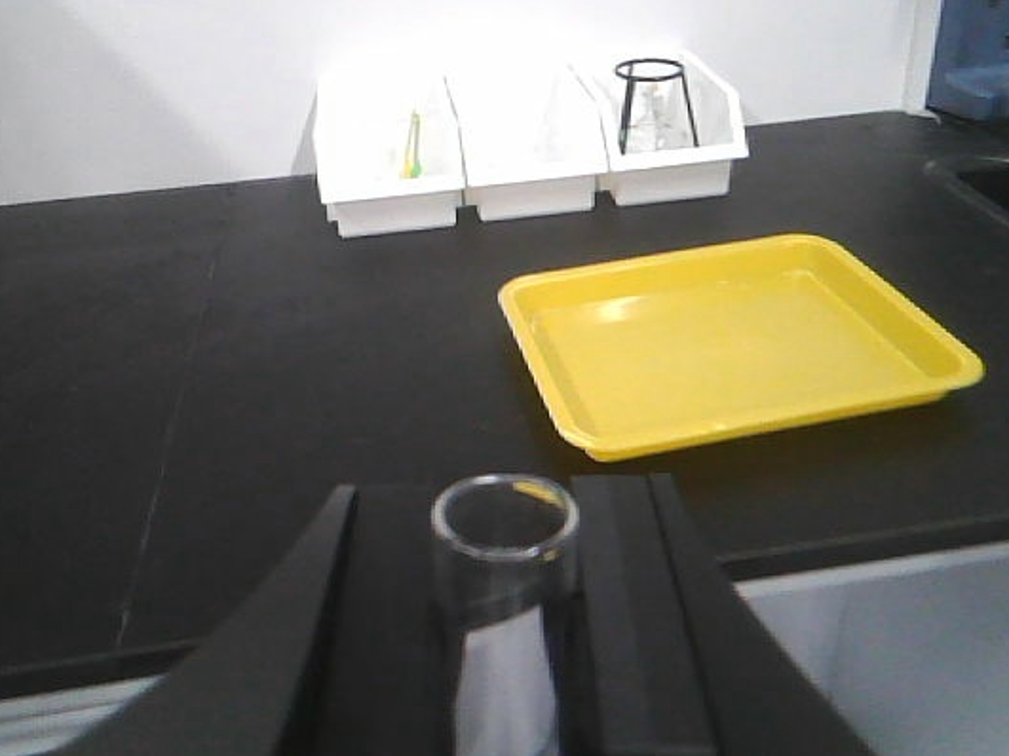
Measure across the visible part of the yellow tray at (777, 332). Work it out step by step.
Actual size ~ 33.1 cm
Opposite edges: (533, 374), (921, 309)
Apparent size = sqrt((921 - 533)**2 + (374 - 309)**2) = 393 px
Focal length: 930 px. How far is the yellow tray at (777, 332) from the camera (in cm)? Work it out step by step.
Depth = focal length * actual size / apparent size = 930 * 33.1 / 393 = 78.3 cm
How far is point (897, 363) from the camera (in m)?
0.77
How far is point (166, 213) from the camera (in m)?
1.13
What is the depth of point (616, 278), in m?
0.88
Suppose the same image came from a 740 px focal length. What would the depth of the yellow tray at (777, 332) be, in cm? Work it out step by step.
Depth = focal length * actual size / apparent size = 740 * 33.1 / 393 = 62.3 cm
